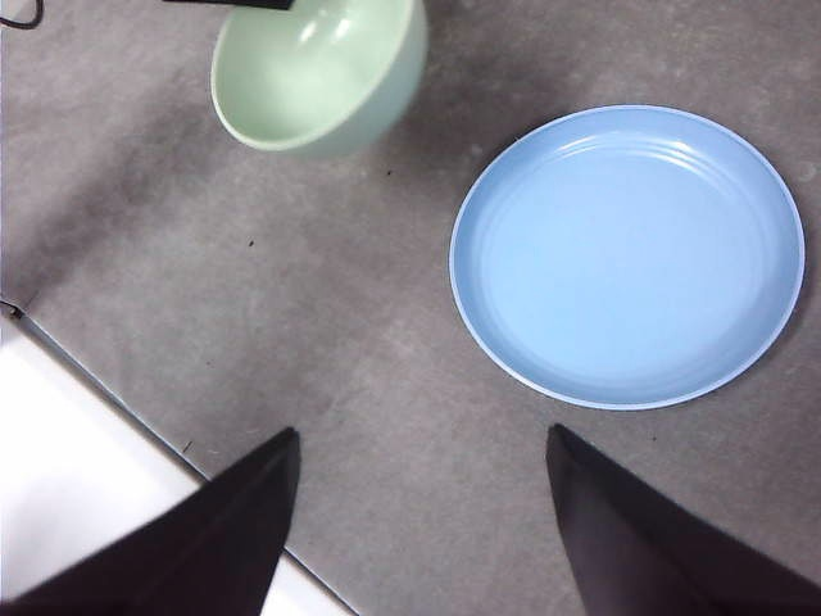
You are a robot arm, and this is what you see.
Question: Give the distance from the end effector fingertips to the plate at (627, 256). Measure in mm. A rough figure will do. Leave out the unit.
Answer: 281

Question: Give the distance from the end effector fingertips to the bowl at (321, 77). Measure in mm. A rough figure will do. Leave out the unit.
Answer: 319

